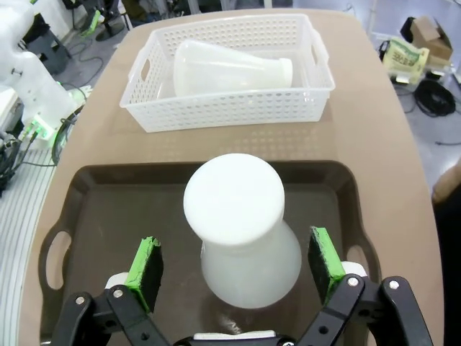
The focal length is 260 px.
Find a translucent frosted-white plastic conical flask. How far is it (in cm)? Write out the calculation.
Location: (234, 194)
Opposite edges: (203, 242), (282, 220)
Size in the image = sqrt((282 - 203)^2 + (242 - 220)^2) = 82 px
Physical size ≈ 3.9 cm
Distance = focal length * physical size / size in the image = 260 * 3.9 / 82 = 12.4 cm
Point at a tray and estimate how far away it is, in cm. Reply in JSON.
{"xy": [117, 205], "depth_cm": 33.7}
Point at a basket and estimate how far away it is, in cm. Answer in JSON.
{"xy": [274, 36], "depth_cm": 42.3}
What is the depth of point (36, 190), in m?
0.567
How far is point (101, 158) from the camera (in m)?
0.387
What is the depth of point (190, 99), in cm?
32.1
